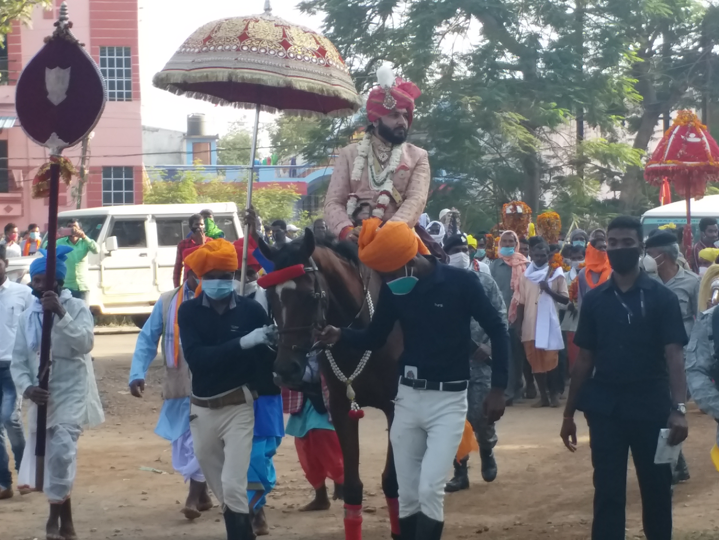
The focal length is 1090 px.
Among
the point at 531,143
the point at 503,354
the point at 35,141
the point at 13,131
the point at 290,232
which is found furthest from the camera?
the point at 13,131

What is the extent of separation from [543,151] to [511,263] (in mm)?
16233

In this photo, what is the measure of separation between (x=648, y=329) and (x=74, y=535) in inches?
156

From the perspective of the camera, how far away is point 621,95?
2875 cm

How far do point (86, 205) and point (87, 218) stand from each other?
14651 millimetres

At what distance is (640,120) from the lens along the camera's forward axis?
35.5 meters

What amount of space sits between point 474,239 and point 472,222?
12.4 metres

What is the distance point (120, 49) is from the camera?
111 feet

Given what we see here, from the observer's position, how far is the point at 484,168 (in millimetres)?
27618

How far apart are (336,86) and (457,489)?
3.43 meters

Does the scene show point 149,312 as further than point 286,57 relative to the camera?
Yes

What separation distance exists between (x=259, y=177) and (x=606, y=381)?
53.2 m

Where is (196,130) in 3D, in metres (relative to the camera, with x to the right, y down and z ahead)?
(-10.09, -8.64, 67.52)

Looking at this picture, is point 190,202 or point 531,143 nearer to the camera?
point 531,143

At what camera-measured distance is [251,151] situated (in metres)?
7.77

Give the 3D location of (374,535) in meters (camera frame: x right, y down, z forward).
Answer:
(0.10, 1.80, 7.40)

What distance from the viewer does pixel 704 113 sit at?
35.9 m

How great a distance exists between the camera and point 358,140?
7.74m

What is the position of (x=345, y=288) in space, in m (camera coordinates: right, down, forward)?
(-0.09, 0.11, 6.47)

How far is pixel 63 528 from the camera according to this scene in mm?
7138

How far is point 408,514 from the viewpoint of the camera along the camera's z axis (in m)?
5.82

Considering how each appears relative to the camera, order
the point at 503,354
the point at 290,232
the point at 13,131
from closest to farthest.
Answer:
1. the point at 503,354
2. the point at 290,232
3. the point at 13,131

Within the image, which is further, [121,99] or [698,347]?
[121,99]
